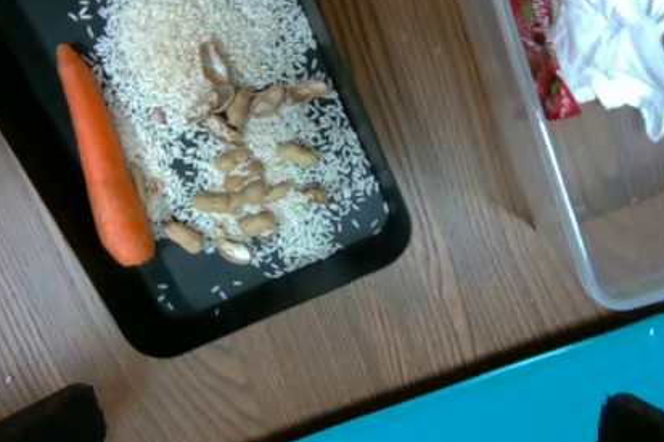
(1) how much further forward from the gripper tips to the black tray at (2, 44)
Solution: 24.7 cm
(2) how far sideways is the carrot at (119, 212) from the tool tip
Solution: left: 13.8 cm
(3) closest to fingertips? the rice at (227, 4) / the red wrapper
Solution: the red wrapper
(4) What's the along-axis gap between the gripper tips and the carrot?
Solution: 21.1 cm
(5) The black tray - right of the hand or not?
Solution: no
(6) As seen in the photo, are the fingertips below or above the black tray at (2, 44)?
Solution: below
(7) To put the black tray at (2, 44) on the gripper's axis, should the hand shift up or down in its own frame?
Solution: up
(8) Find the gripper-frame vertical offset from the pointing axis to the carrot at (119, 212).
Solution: down: 5.5 cm
